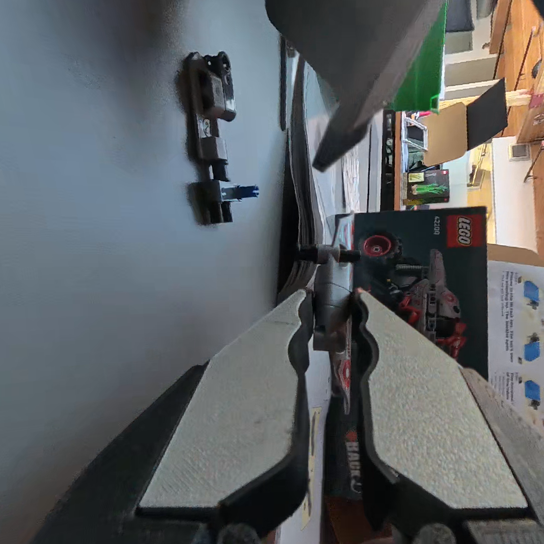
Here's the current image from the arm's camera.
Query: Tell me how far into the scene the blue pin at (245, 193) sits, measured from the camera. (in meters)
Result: 0.174 m.
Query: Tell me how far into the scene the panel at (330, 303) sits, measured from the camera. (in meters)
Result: 0.132 m.
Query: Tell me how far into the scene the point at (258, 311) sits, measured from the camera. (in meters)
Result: 0.205 m.
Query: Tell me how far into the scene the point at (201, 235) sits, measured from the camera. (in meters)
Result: 0.162 m.
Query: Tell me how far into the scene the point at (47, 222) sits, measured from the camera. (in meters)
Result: 0.102 m.
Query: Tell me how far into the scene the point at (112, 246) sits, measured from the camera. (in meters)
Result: 0.119 m.
